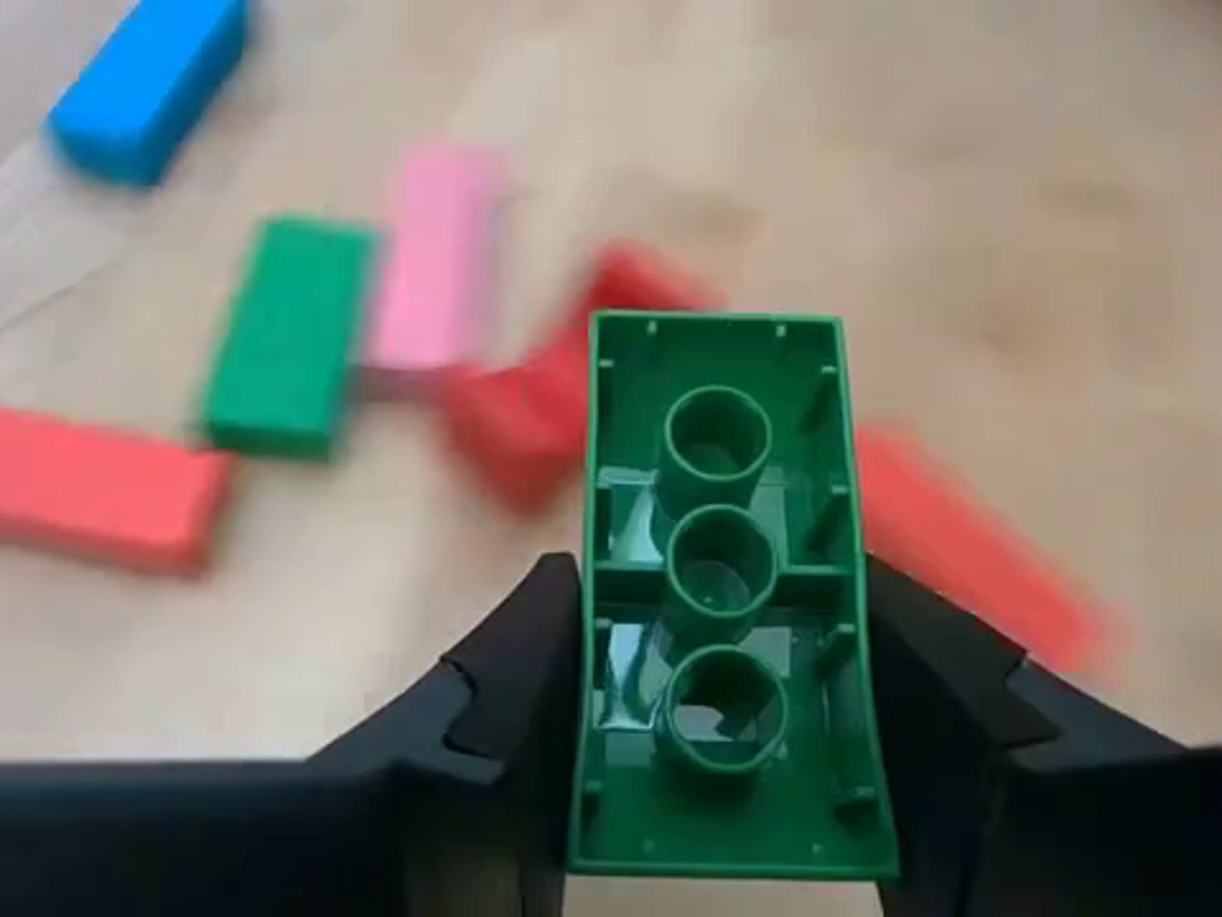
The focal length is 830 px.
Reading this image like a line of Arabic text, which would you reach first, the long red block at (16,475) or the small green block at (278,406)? The small green block
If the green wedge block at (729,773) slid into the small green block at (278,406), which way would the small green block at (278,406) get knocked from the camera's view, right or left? Left
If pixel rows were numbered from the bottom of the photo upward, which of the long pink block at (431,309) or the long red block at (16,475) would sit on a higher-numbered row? The long pink block
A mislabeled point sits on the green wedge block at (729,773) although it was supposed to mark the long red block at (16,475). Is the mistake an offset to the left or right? Right
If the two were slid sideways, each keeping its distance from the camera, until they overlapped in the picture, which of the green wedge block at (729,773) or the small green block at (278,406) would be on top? The green wedge block
